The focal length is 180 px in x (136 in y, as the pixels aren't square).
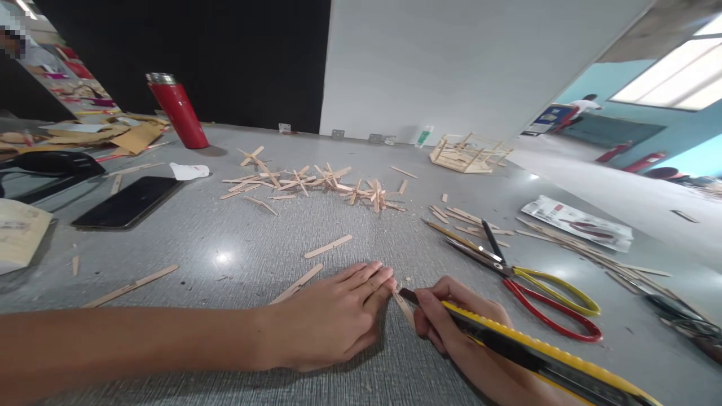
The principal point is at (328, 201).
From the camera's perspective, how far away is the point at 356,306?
0.605ft

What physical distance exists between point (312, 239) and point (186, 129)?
0.517m

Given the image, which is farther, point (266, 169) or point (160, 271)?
point (266, 169)

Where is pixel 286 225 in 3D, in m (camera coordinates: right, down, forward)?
(-0.074, 0.057, 0.324)

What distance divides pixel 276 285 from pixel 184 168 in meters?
0.378

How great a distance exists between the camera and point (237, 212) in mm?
338

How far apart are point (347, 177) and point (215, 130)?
21.64 inches

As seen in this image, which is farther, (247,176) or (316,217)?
(247,176)

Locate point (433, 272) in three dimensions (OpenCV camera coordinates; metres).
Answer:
(0.158, 0.141, 0.275)

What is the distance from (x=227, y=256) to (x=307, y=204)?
18.3cm

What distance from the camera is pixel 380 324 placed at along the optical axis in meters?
0.211

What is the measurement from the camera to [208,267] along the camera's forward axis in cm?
24.9

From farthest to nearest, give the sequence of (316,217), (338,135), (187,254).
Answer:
1. (338,135)
2. (316,217)
3. (187,254)

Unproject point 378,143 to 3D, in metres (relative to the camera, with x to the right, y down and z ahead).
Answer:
(0.202, -0.314, 0.744)

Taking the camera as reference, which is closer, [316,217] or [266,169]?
[316,217]

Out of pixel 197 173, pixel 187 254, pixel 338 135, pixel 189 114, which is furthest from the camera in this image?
pixel 338 135

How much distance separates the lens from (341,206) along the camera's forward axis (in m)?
0.383

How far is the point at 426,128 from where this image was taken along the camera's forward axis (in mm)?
686

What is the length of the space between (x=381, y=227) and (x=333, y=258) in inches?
4.85

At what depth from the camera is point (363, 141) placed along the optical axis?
746 mm

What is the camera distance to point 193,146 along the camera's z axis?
52.5 cm

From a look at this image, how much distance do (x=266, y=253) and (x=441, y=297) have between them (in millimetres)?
231

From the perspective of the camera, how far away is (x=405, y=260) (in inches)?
11.31
